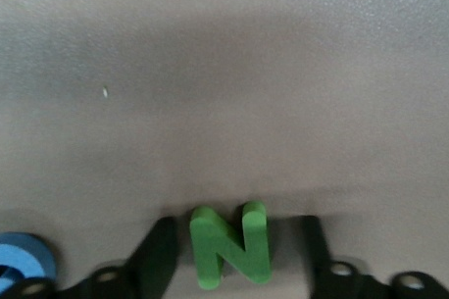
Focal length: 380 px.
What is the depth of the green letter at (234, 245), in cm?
14.6
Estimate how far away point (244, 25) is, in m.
0.138
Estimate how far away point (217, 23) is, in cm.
13.7
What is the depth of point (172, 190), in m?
0.149
